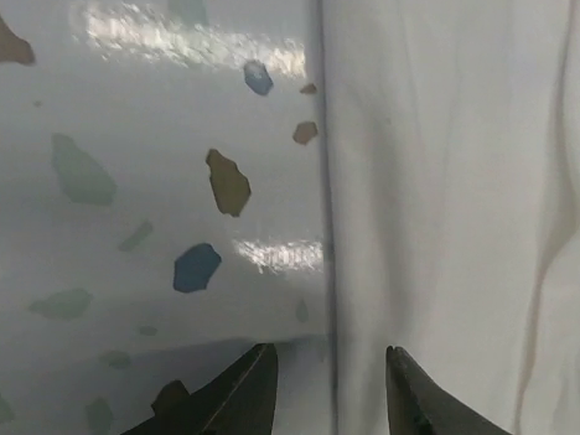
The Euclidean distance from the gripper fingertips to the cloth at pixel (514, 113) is 118 mm.
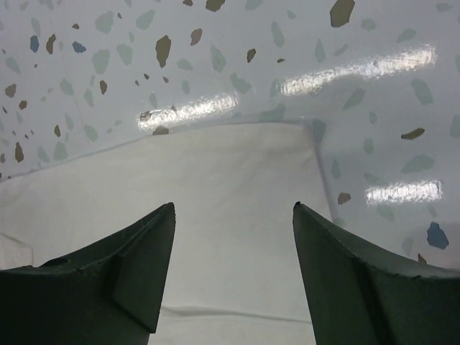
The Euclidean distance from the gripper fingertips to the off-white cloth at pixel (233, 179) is 97 mm.
